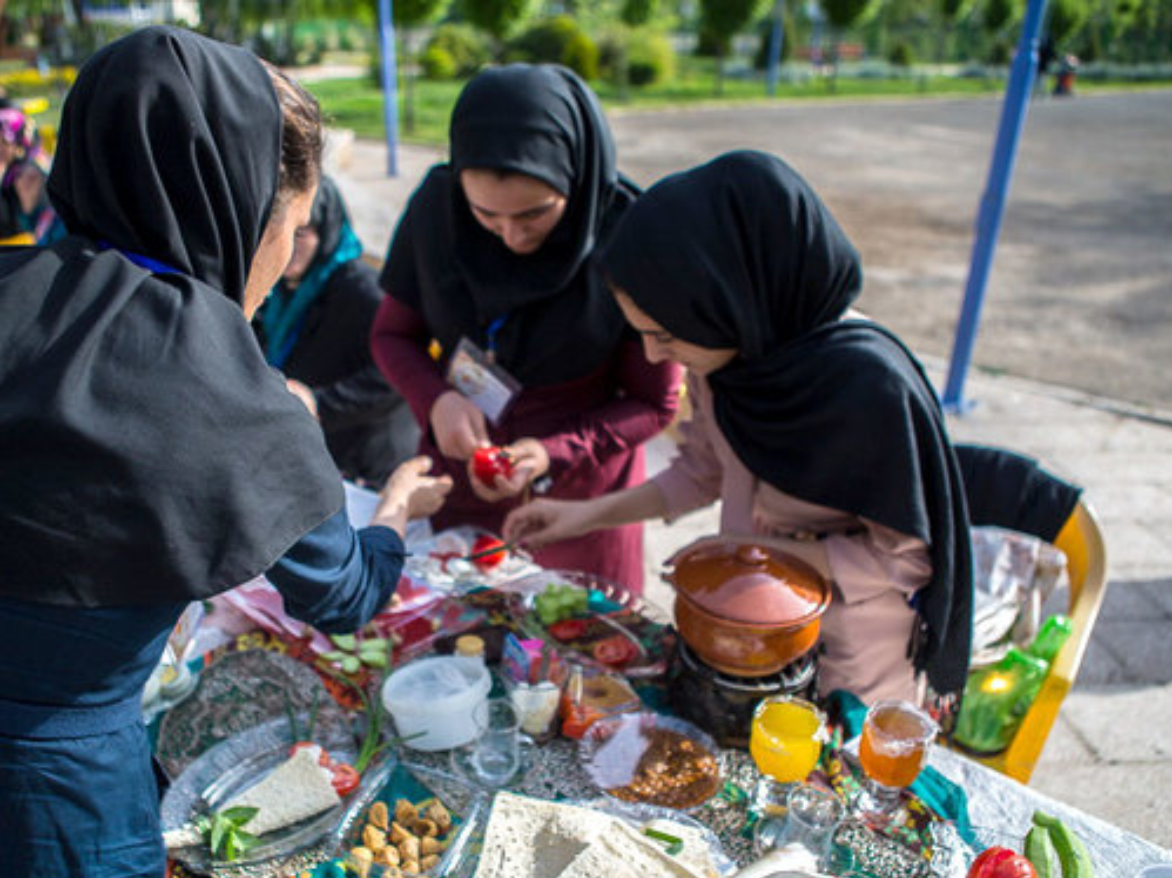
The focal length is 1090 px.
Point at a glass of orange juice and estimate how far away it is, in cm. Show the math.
Pixel: (891, 757)
Edges: (872, 822), (907, 703)
Apparent size = √((907 - 872)² + (822 - 703)²) = 124 px
Physical size ≈ 14.6 cm
Depth = focal length × physical size / apparent size = 1090 × 14.6 / 124 = 128.3 cm
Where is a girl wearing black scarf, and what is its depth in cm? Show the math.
Pixel: (797, 416)
Edges: (670, 177), (943, 693)
Apparent size = √((943 - 670)² + (693 - 177)²) = 584 px
Physical size ≈ 81.4 cm
Depth = focal length × physical size / apparent size = 1090 × 81.4 / 584 = 151.9 cm
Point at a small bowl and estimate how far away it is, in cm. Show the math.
Pixel: (640, 747)
Edges: (578, 743), (719, 778)
Apparent size = √((719 - 578)² + (778 - 743)²) = 145 px
Physical size ≈ 18.3 cm
Depth = focal length × physical size / apparent size = 1090 × 18.3 / 145 = 137.6 cm
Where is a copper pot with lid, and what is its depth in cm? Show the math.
Pixel: (748, 606)
Edges: (665, 578), (820, 623)
Apparent size = √((820 - 665)² + (623 - 578)²) = 161 px
Physical size ≈ 19.7 cm
Depth = focal length × physical size / apparent size = 1090 × 19.7 / 161 = 133.4 cm
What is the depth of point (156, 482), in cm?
94.6
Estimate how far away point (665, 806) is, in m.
1.29
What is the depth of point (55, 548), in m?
0.94
